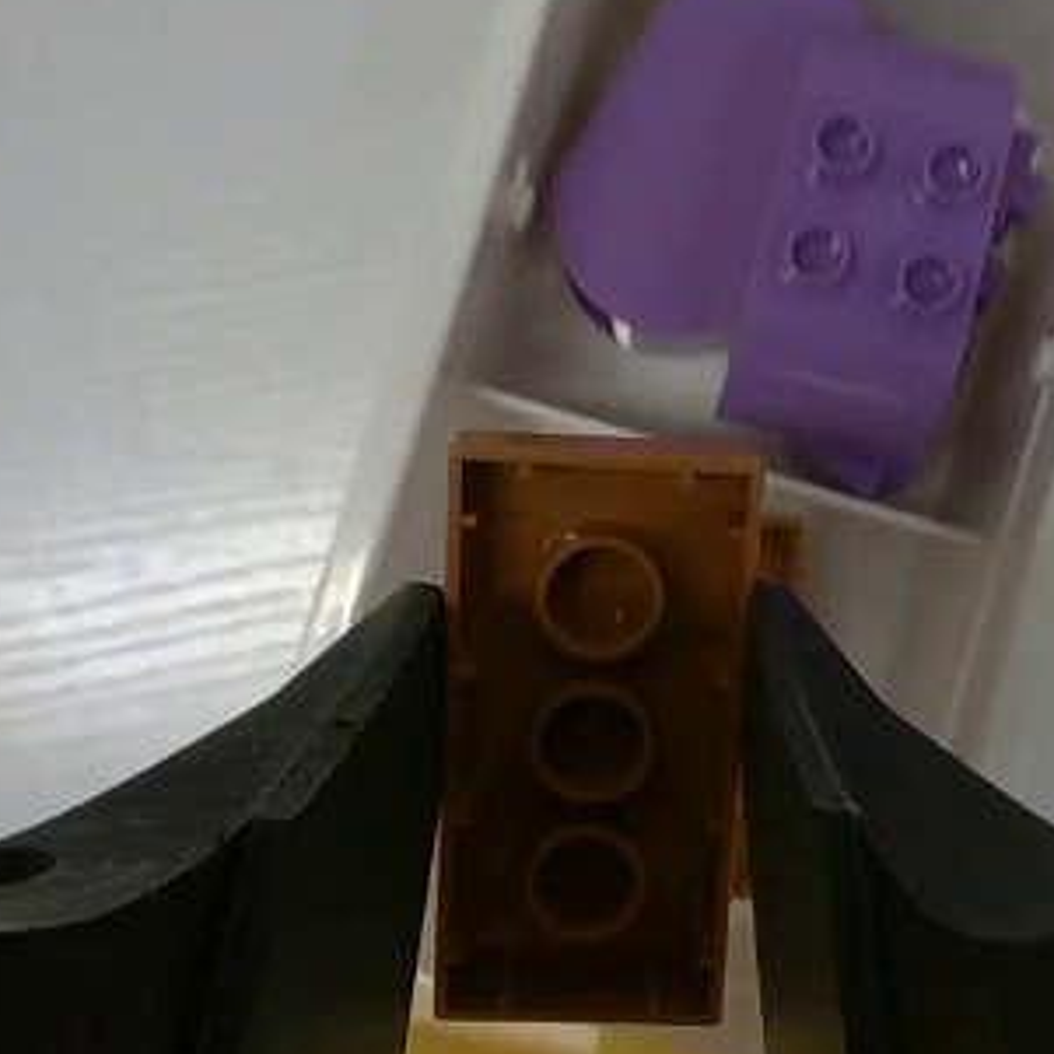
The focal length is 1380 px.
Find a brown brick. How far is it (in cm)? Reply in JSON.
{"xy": [593, 772], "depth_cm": 13.5}
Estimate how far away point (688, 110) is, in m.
0.216
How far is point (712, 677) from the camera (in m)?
0.136
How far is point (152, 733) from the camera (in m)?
0.247
